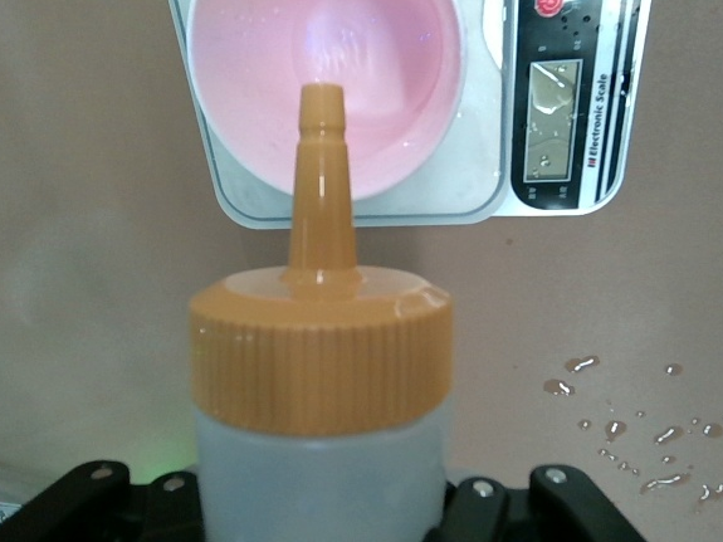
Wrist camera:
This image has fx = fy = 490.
what is distance of the surface at (397, 30) to the camera
Answer in mm.
Answer:
193
In this picture, how far from the camera is the sauce bottle at (320, 436), in mm?
Answer:
76
For this image, determine the depth of the surface at (452, 435). Answer in mm.
Answer:
350
Guess how far the surface at (294, 218) is from the lens. Answer in mm.
Answer:
99
